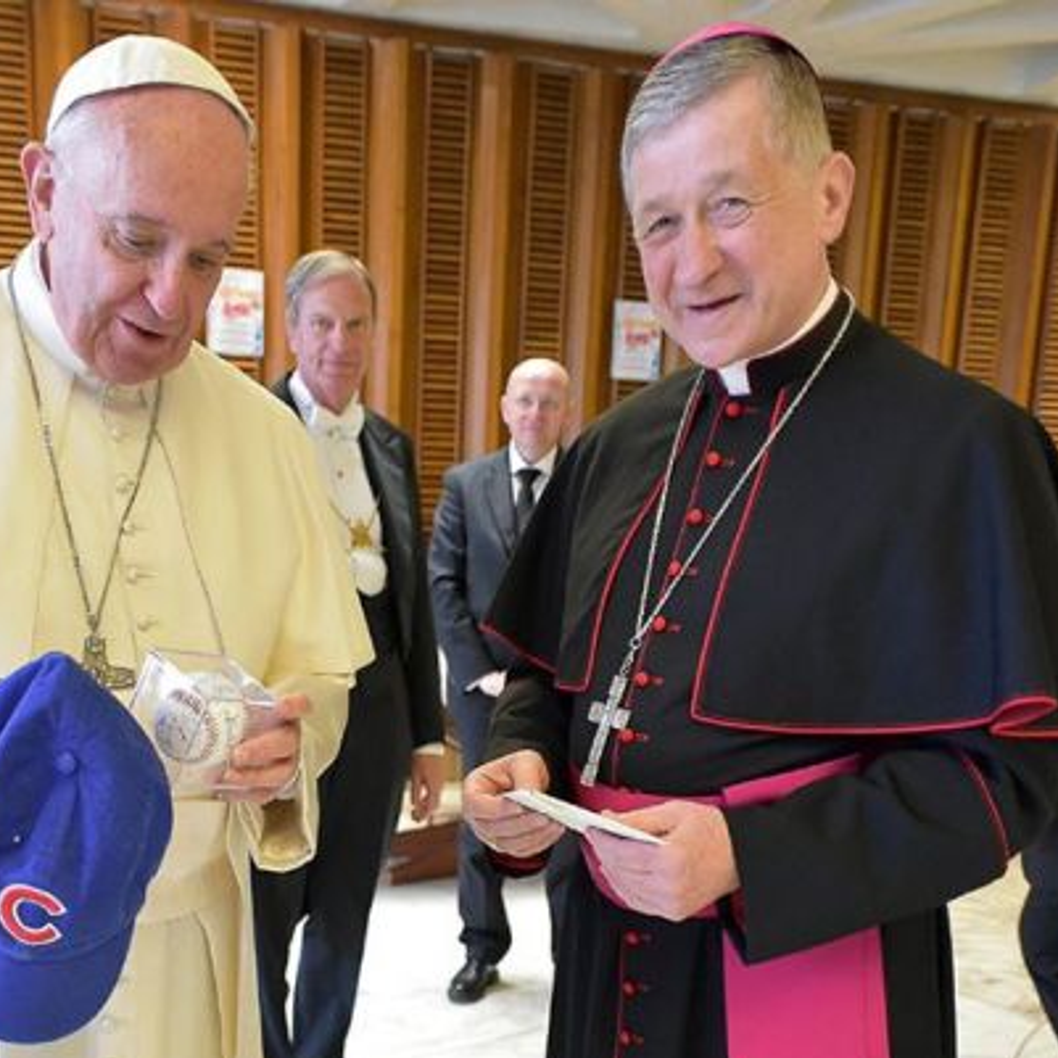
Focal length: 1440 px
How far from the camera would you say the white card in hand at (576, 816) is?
Around 113.5 cm.
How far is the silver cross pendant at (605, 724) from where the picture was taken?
That's 134.1 cm.
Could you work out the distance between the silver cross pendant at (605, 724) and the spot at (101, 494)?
50.8 cm
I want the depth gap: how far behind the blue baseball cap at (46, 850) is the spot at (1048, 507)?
Just about 21.1 cm.
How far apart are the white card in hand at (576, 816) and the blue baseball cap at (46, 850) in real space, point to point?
Close to 40.8 cm.
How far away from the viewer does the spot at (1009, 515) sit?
About 119.0 cm from the camera.
